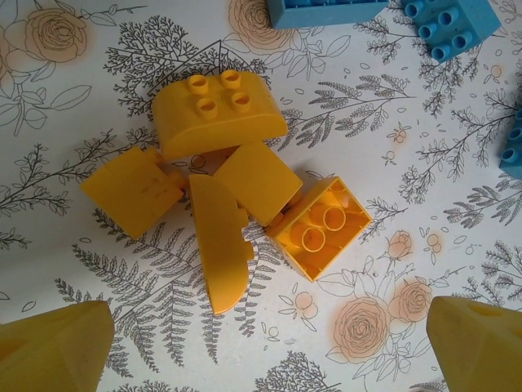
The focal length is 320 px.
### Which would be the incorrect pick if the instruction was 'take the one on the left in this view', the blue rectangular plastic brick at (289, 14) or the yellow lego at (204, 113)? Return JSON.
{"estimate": "the blue rectangular plastic brick"}

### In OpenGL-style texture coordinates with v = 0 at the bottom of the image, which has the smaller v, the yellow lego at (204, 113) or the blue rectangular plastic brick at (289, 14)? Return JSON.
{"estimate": "the yellow lego"}

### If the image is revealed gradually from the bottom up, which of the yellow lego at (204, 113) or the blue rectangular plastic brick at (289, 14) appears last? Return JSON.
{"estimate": "the blue rectangular plastic brick"}

